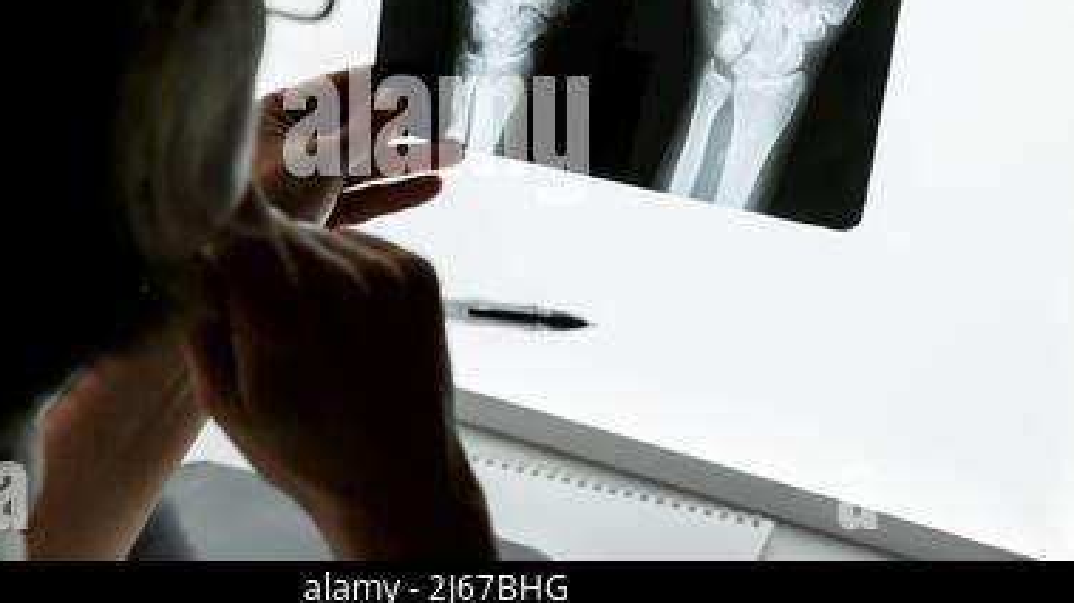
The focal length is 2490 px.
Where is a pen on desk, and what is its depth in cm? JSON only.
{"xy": [514, 315], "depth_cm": 156.1}
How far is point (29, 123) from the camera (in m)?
0.988
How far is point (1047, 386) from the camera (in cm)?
140.0
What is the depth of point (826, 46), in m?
1.421
